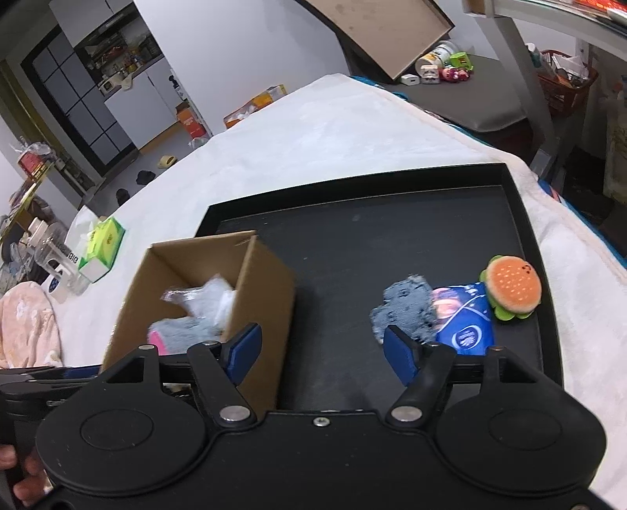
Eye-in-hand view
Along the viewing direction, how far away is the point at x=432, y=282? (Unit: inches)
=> 10.8 in.
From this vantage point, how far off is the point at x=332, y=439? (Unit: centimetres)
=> 5.0 cm.
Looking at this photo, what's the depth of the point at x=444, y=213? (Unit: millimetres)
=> 311 mm.
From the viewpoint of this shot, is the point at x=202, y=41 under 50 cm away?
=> No.
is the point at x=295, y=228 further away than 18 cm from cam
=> Yes.
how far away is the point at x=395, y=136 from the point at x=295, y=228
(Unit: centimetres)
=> 22.6 cm.
